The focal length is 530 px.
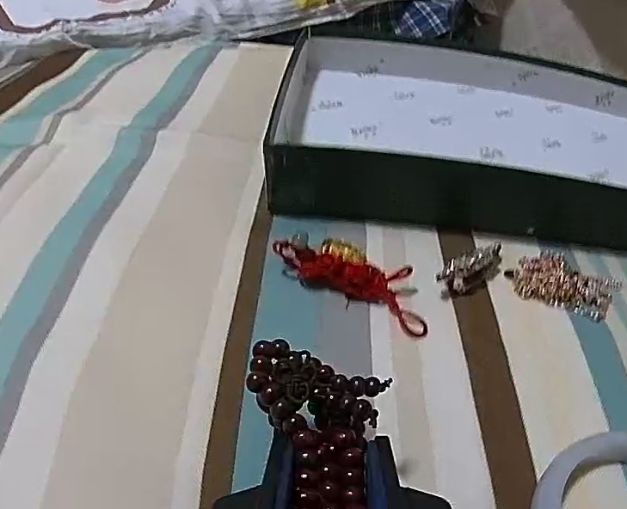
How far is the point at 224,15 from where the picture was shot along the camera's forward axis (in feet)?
2.18

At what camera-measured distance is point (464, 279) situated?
0.20 m

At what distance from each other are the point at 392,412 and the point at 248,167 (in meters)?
0.16

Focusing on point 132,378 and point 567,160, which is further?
point 567,160

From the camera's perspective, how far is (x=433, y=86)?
0.39m

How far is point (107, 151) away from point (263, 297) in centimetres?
15.2

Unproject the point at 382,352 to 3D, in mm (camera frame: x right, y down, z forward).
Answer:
(23, 33, 175)

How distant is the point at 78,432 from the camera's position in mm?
143

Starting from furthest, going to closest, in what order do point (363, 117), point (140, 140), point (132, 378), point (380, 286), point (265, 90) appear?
point (265, 90) → point (363, 117) → point (140, 140) → point (380, 286) → point (132, 378)

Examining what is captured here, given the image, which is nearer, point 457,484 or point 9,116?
point 457,484

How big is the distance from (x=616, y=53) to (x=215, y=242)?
0.95 meters

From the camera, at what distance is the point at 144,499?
12.7 centimetres

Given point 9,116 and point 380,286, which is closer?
point 380,286

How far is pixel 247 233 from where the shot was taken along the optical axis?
0.737 feet

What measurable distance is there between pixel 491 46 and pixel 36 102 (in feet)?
3.17

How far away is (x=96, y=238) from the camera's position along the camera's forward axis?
21.8 centimetres

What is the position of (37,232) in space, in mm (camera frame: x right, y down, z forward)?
(-127, -13, 221)

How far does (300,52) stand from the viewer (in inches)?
13.75

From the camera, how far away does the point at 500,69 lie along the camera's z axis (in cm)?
38.2

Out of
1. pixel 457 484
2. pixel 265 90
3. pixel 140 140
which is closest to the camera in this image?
pixel 457 484

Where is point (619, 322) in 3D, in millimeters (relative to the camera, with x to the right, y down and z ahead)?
(127, 25, 193)

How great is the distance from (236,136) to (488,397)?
0.674 ft
